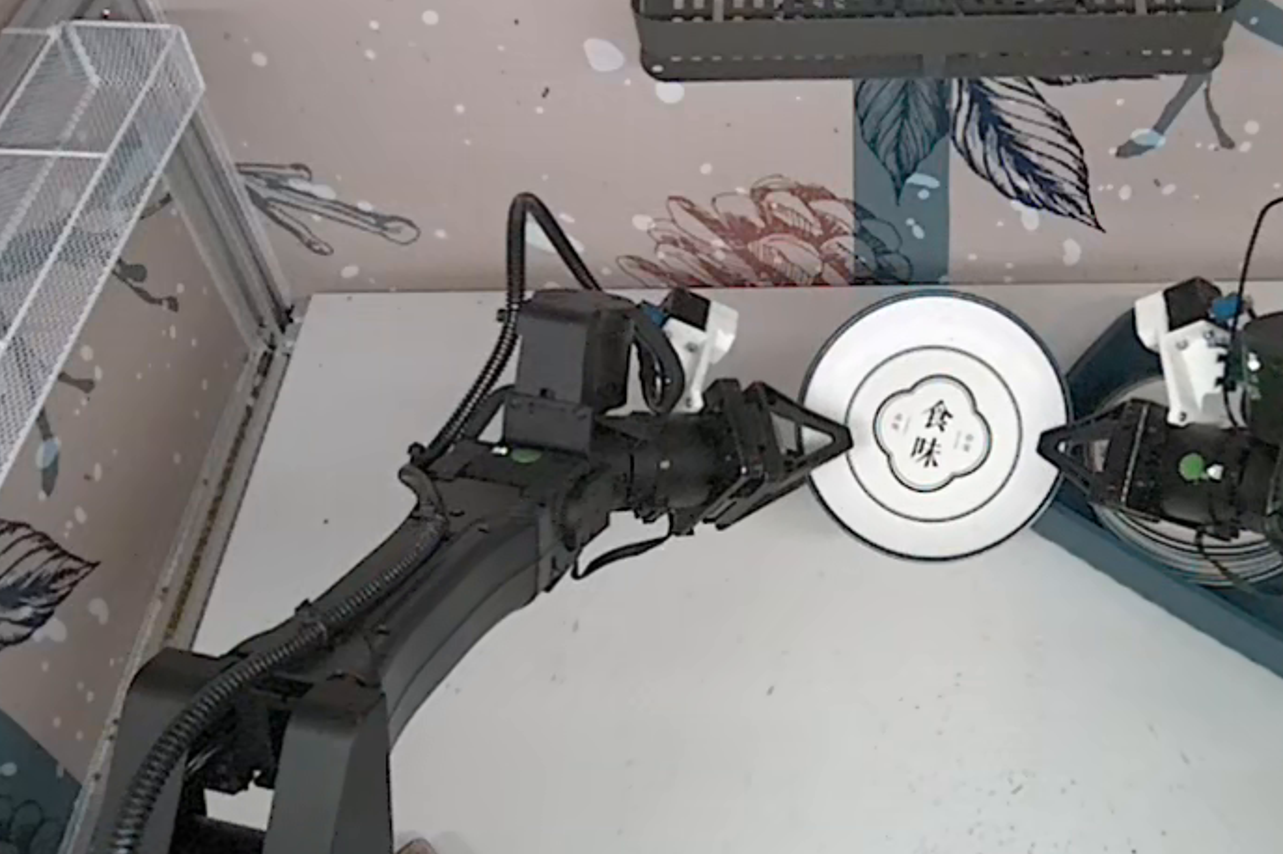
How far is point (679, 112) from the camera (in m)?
1.13
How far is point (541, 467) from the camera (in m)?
0.69
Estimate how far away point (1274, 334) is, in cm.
71.7
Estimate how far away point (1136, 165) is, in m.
1.18
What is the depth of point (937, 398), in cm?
89.7
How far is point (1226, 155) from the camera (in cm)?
116.8
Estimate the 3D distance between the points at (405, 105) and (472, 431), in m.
0.49
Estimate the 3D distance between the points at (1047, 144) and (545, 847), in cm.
69.3
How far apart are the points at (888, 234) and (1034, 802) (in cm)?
53.4
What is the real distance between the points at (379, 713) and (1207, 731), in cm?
64.0
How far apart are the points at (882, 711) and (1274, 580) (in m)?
0.31
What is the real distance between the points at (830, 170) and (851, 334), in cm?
31.8
